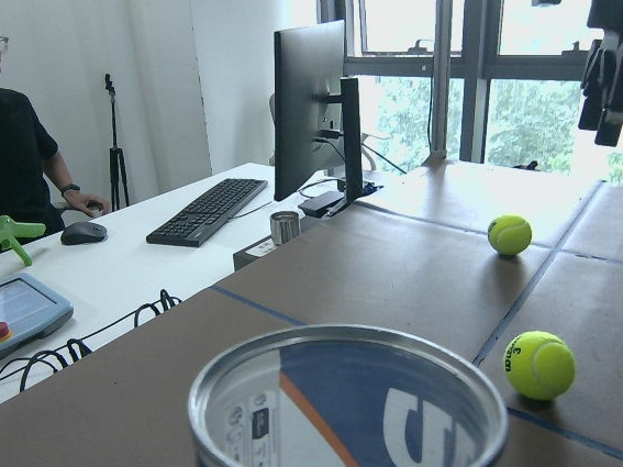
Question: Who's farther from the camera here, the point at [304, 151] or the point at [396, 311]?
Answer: The point at [304, 151], by depth.

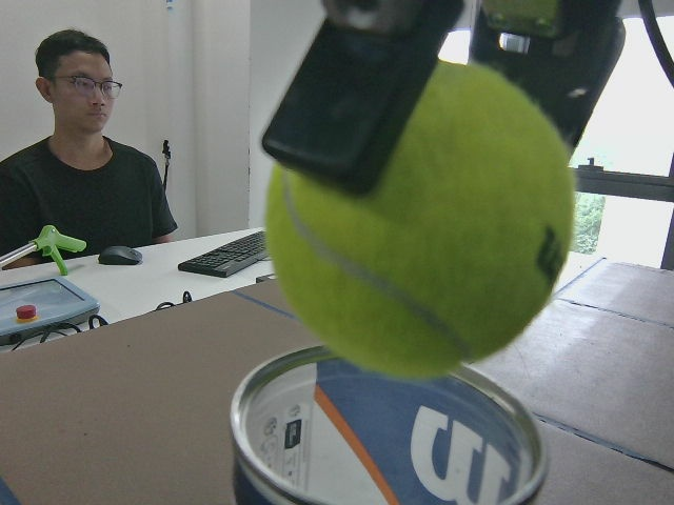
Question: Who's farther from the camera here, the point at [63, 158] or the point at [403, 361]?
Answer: The point at [63, 158], by depth.

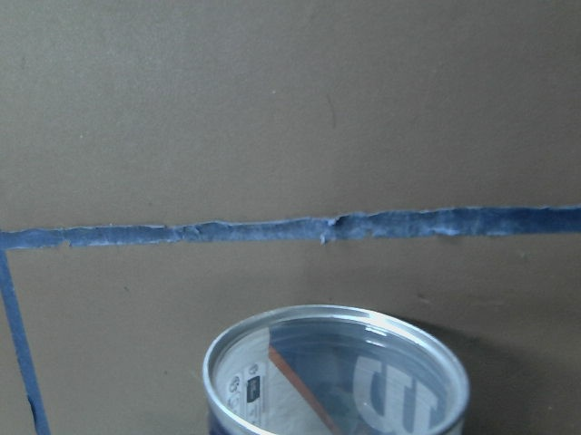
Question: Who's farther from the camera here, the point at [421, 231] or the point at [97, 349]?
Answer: The point at [97, 349], by depth.

